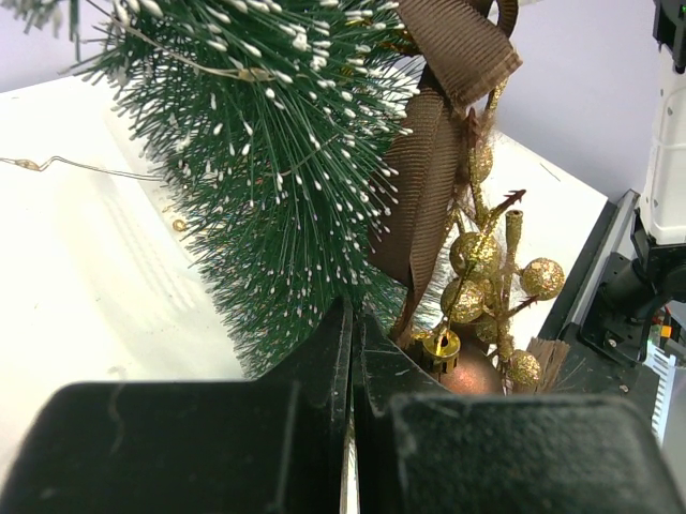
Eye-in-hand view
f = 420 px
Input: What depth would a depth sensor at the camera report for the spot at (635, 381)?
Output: 47 cm.
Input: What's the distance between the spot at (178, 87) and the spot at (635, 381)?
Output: 55 cm.
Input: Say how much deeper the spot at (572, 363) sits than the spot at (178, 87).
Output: 36 cm.
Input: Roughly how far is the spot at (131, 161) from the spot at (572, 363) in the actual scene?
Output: 57 cm.
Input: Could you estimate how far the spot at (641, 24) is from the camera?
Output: 62 cm.
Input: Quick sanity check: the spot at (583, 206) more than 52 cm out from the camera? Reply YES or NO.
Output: YES.
